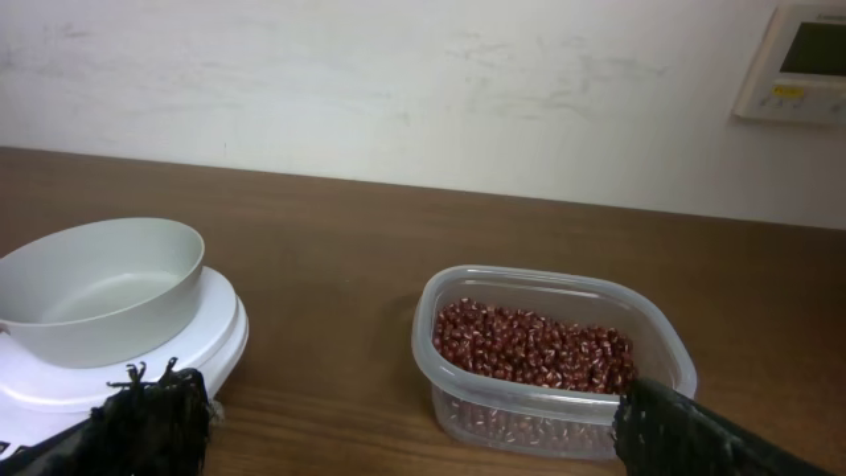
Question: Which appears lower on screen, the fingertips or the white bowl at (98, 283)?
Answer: the fingertips

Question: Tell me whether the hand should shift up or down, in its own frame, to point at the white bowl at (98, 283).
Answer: down

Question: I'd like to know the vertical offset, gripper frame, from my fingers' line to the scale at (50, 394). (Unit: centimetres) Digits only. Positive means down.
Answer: 11.2

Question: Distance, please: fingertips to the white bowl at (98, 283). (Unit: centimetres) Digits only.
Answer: 32.4

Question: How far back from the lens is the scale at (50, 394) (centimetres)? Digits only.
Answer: 24.4

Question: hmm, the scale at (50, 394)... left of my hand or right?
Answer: left

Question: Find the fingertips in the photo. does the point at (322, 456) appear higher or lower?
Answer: lower

